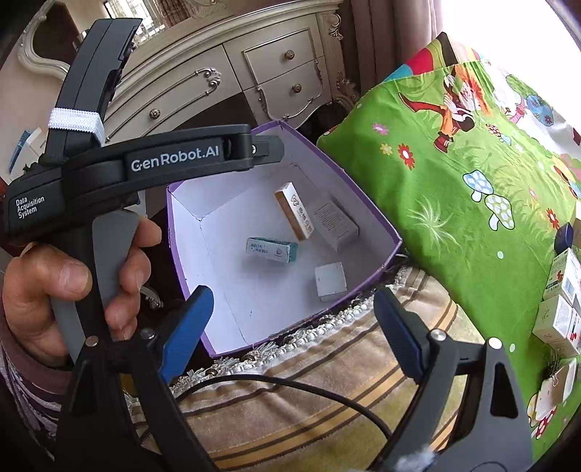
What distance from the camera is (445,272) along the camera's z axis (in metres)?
0.190

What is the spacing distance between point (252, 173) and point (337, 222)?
204mm

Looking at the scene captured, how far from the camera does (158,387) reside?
0.141ft

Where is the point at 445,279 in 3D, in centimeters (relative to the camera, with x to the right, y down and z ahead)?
(15.6, 5.6, 18.7)

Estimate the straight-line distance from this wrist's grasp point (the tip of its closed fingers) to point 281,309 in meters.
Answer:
0.208

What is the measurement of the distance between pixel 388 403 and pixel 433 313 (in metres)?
0.088

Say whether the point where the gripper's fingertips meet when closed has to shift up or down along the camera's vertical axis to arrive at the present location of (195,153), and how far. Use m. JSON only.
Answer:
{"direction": "up", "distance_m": 0.064}

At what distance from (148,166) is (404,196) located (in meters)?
0.250

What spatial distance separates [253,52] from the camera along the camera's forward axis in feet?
1.367

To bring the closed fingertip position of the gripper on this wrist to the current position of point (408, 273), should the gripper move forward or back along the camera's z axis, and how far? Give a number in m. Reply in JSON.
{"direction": "forward", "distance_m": 0.078}

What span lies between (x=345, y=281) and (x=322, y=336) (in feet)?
0.523

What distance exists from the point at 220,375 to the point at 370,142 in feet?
0.972

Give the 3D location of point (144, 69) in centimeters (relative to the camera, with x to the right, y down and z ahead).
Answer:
(-33.4, -34.6, 31.9)

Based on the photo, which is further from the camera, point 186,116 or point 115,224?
point 186,116

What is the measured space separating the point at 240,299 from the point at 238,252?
86 mm

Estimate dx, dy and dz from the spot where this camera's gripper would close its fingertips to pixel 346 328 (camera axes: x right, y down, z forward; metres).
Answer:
(0.038, 0.041, 0.024)

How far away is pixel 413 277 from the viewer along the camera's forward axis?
0.660ft

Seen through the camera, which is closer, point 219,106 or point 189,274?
point 189,274

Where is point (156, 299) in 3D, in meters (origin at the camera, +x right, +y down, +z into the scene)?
(-0.651, 0.349, 0.866)

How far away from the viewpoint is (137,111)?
388mm

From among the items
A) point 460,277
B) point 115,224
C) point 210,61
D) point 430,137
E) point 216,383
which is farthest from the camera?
point 210,61

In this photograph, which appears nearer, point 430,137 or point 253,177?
point 430,137

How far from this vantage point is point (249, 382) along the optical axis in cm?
12.1

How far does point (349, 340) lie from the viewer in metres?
0.139

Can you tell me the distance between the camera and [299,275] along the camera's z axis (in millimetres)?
334

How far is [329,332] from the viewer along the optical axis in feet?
0.505

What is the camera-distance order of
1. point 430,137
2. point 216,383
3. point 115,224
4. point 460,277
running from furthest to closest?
1. point 430,137
2. point 460,277
3. point 216,383
4. point 115,224
